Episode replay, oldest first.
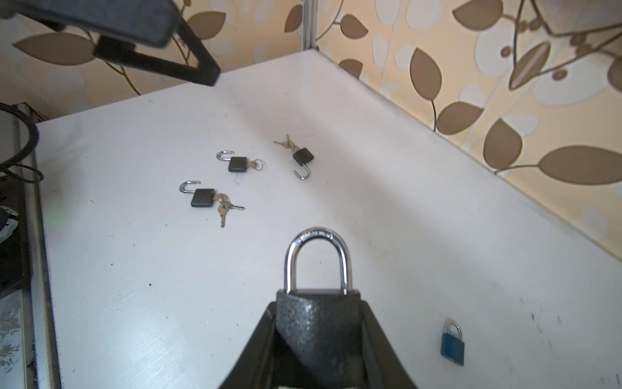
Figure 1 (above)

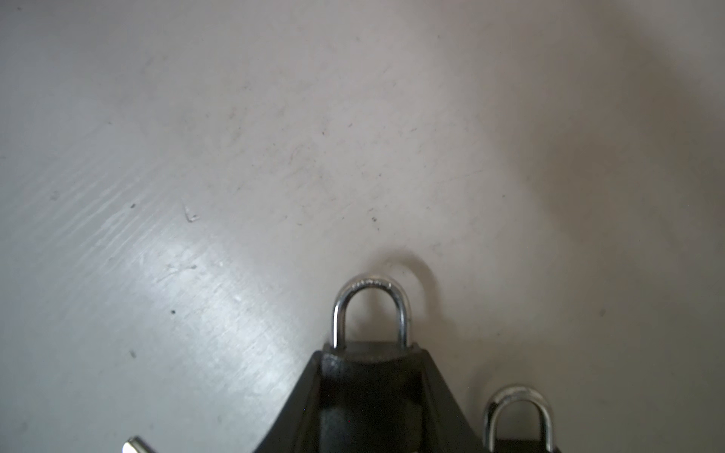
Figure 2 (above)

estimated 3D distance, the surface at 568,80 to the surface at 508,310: 92 mm
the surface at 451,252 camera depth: 102 mm
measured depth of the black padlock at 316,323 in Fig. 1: 76 mm
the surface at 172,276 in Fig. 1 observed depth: 295 mm
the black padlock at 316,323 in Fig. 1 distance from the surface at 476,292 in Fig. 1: 350 mm
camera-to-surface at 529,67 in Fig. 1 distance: 383 mm
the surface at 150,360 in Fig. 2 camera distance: 99 mm
